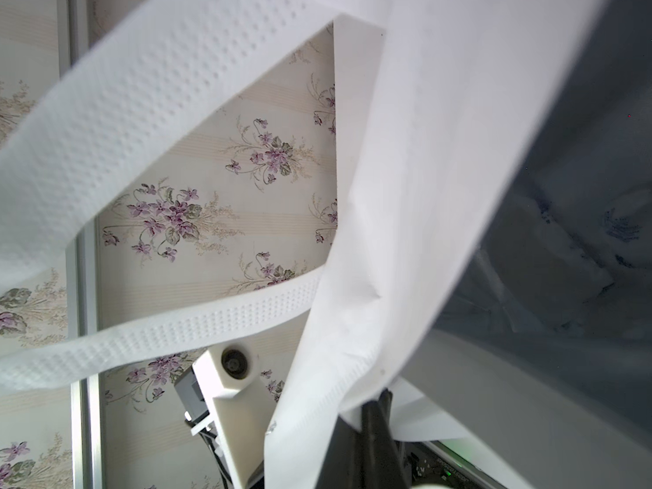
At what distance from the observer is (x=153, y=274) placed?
1.617 ft

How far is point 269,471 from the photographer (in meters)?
0.14

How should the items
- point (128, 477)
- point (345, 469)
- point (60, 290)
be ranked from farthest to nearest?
point (128, 477) > point (60, 290) > point (345, 469)

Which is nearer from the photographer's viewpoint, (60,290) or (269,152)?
(60,290)

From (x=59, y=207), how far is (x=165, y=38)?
0.159 feet

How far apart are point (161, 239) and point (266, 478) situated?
1.448 ft

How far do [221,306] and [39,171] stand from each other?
0.07 metres

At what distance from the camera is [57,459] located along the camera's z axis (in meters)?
0.44

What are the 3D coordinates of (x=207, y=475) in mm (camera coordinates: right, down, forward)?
(-200, 368, 522)

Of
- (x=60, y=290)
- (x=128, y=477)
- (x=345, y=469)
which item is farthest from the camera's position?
(x=128, y=477)

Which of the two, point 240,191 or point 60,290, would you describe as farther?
point 240,191

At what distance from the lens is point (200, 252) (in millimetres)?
525

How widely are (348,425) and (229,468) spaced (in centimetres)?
13.0

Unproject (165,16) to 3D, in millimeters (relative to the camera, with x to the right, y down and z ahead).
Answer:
(-35, -46, 69)

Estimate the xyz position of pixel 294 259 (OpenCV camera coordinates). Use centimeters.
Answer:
(-6.0, 2.8, 59.7)

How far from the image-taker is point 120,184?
0.08m

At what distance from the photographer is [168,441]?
1.633 ft

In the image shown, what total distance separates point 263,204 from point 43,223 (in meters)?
0.49

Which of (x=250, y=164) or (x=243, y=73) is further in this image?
(x=250, y=164)

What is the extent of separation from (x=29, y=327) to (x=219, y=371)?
0.41m

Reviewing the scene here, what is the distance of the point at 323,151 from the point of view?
622mm

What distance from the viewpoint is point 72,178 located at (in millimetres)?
80

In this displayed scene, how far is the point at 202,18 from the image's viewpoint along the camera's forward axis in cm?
6.9
